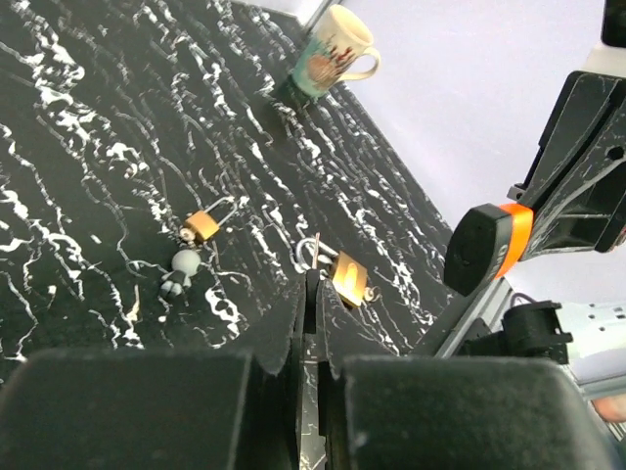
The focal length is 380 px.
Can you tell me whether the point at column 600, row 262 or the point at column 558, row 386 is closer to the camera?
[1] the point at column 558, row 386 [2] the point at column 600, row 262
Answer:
1
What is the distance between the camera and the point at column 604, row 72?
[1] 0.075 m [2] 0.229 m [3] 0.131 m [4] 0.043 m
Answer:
2
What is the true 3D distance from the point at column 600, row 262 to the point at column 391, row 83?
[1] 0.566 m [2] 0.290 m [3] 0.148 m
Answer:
1
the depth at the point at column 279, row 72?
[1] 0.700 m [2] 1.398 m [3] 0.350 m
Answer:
1
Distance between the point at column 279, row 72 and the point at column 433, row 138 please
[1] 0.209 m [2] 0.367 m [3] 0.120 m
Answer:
2
